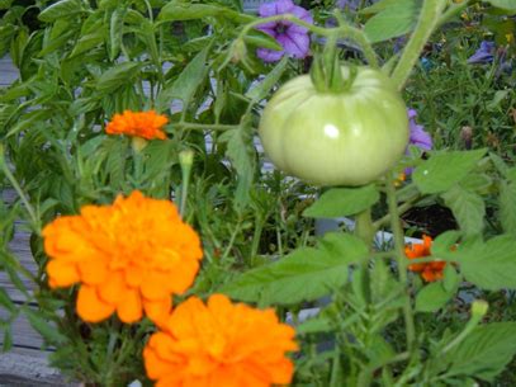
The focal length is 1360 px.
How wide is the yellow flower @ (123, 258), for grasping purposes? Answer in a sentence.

A gripper closing on the yellow flower @ (123, 258) needs an opening of about 6.1 cm.

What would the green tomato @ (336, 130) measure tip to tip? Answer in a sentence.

At its longest, the green tomato @ (336, 130) measures roughly 6.6 cm.

